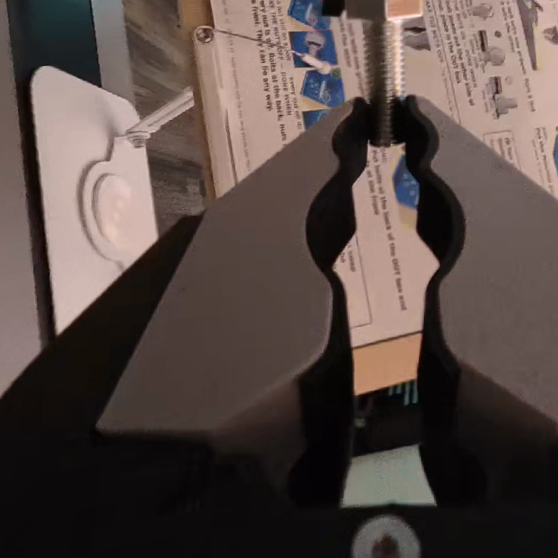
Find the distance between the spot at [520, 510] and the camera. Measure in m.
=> 0.056
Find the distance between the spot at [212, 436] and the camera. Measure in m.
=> 0.071
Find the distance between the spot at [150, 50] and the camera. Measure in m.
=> 2.474
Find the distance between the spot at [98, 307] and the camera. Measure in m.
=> 0.089
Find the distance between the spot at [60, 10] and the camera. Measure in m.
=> 0.498
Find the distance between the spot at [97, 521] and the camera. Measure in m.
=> 0.067
